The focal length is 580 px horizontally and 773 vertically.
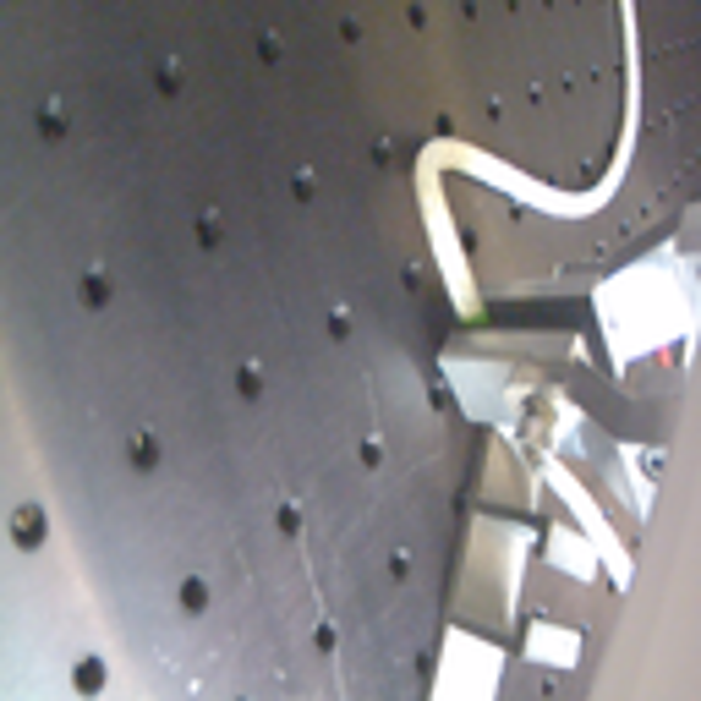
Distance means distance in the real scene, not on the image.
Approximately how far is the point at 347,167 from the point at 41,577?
0.092 m

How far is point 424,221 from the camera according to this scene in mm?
145

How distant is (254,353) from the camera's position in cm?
11.6

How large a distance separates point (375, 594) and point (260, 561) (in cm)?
3.3

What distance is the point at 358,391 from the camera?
0.132 meters

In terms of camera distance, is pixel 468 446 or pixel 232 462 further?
pixel 468 446

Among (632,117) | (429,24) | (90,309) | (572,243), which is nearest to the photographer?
(90,309)

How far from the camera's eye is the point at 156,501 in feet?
0.336

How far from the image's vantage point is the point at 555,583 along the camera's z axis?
182 mm

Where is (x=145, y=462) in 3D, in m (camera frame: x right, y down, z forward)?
(-0.038, 0.016, 0.103)

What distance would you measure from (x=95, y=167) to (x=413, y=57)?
3.40 inches

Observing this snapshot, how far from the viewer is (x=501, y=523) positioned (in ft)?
0.479

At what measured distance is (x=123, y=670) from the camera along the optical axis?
3.82 inches

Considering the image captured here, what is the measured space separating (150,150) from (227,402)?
0.040 metres

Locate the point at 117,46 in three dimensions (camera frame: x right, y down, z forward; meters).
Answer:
(-0.043, -0.043, 0.098)

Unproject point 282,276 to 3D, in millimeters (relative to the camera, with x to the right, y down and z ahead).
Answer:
(-13, -11, 120)

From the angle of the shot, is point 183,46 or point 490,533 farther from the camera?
point 490,533

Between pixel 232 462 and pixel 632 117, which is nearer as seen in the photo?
pixel 232 462

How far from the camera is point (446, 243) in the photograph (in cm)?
13.8

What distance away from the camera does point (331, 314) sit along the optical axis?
131 mm

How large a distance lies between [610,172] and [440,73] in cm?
9.5

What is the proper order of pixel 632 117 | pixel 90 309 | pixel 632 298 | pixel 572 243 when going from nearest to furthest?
1. pixel 90 309
2. pixel 632 298
3. pixel 572 243
4. pixel 632 117

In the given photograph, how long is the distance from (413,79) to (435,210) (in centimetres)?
2.9
